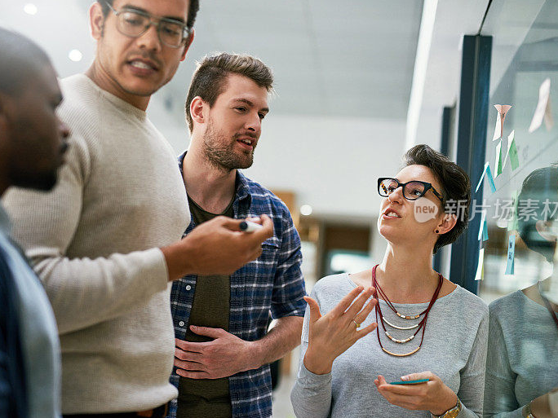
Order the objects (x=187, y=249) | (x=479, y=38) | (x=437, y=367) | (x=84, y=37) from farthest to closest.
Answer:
(x=479, y=38) → (x=84, y=37) → (x=437, y=367) → (x=187, y=249)

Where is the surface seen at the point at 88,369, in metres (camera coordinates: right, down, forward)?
(-0.28, 0.23, 0.88)

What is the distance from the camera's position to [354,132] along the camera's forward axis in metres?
6.43

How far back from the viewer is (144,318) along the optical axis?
940 millimetres

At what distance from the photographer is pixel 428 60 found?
3.13m

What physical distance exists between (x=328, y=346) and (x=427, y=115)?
9.76ft

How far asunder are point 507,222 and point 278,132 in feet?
15.9

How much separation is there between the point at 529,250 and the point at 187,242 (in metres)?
0.99

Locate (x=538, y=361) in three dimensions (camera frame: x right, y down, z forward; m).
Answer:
(0.61, 0.36, 1.42)

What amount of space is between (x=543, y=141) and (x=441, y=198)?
27cm

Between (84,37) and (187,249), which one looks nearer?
(187,249)

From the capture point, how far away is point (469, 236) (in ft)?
6.77

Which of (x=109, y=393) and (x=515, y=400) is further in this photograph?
(x=515, y=400)

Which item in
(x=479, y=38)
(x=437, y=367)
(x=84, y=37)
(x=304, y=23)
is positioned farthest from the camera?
(x=304, y=23)

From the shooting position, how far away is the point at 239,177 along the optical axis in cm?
174

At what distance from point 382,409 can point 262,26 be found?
3168 millimetres

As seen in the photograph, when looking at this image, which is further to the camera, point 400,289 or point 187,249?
point 400,289

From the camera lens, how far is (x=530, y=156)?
5.11ft

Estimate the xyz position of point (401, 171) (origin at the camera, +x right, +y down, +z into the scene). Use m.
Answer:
(0.33, -0.10, 1.61)

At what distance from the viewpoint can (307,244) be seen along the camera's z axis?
845 centimetres

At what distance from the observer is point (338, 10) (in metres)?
3.79

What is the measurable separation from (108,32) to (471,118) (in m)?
1.93

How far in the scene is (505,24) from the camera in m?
2.15
